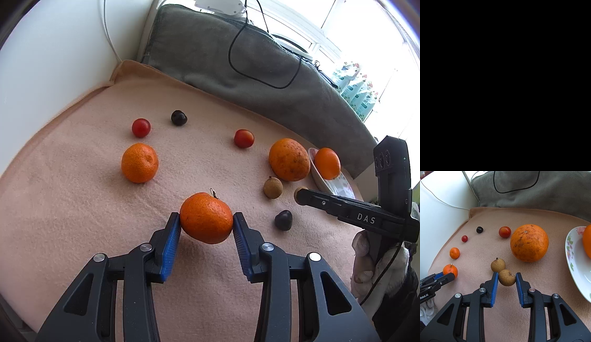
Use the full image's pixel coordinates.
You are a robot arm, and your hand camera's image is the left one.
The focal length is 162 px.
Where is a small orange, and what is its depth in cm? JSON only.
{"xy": [206, 217], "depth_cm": 9.9}
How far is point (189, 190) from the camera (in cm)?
16.6
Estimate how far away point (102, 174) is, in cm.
13.7
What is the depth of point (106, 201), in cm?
12.2
